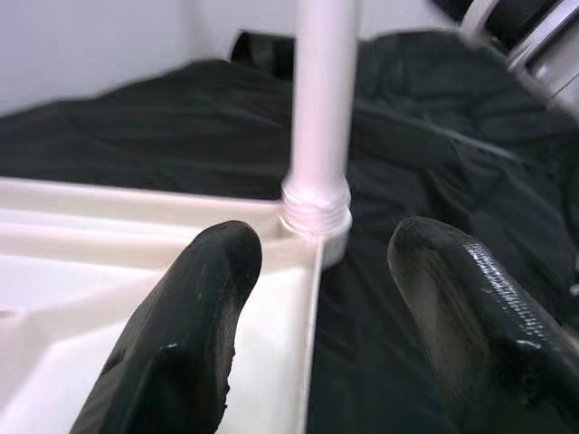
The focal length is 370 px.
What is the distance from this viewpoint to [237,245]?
8.6cm

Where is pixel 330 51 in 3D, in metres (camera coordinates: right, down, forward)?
(0.020, -0.091, 0.206)

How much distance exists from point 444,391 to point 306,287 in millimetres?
178

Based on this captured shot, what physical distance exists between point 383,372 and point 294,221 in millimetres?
115

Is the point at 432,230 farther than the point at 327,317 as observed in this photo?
No

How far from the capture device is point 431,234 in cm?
8.2

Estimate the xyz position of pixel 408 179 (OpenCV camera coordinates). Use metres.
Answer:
(0.117, -0.034, 0.381)

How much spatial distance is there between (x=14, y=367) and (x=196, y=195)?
181mm

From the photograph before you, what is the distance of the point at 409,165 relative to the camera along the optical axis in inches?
15.80

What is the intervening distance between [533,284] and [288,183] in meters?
0.207

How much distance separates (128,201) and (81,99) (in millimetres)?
301

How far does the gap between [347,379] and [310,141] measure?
0.148 m

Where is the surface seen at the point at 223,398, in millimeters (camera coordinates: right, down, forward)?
(-14, 37, 72)

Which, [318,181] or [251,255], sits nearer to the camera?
[251,255]

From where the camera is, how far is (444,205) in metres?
0.352

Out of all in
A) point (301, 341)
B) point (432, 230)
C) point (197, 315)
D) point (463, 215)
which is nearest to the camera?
point (197, 315)

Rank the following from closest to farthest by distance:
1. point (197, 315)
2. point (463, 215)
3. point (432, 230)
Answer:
point (197, 315) → point (432, 230) → point (463, 215)

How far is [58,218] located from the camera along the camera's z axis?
278 mm

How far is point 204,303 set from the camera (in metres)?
0.063

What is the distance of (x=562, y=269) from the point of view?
301 millimetres

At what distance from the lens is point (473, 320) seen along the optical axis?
0.200 ft

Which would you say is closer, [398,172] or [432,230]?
[432,230]

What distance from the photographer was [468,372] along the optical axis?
6.2 cm
